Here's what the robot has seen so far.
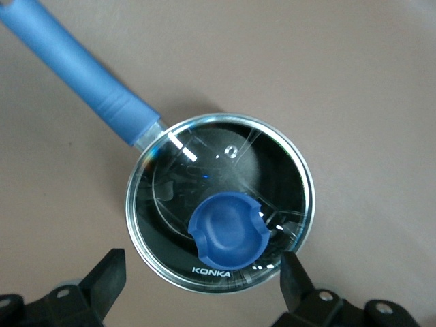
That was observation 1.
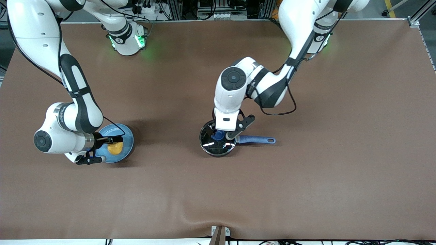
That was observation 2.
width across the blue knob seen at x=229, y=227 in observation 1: 0.05 metres
